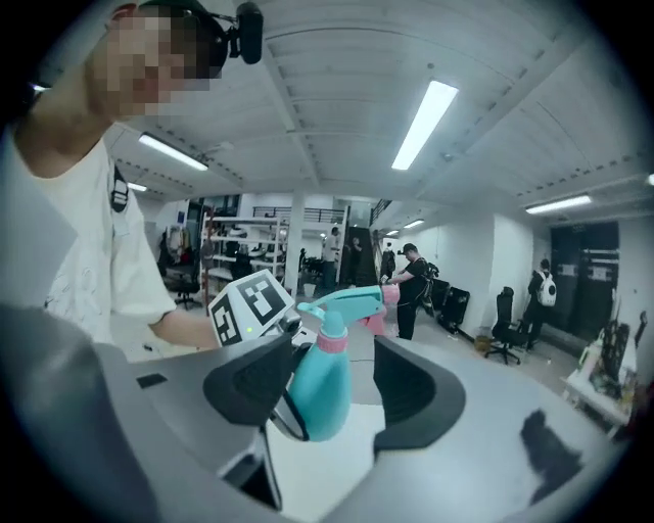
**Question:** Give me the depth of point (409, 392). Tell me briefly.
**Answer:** Around 0.06 meters.

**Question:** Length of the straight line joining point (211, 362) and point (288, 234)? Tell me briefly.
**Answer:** The distance is about 3.49 meters.

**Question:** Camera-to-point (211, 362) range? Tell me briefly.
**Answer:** It's about 0.06 meters away.

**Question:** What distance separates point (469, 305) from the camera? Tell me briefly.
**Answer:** Around 2.35 meters.

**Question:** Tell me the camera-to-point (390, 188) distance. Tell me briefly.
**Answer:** The camera is 3.15 meters from point (390, 188).

